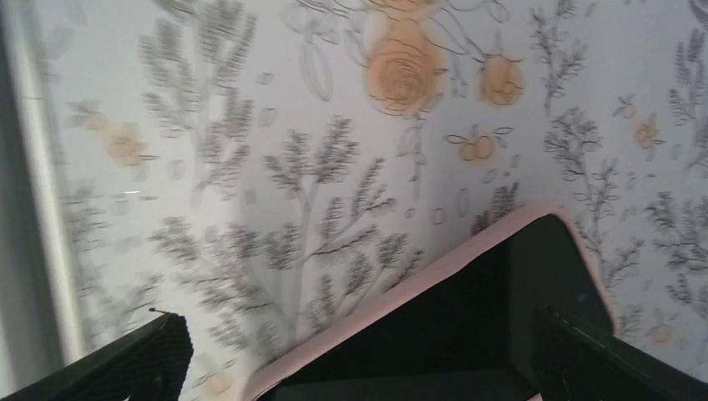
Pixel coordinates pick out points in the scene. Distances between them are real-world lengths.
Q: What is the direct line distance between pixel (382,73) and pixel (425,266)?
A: 7.7 cm
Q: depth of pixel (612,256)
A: 15.8 cm
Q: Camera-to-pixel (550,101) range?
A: 14.1 cm
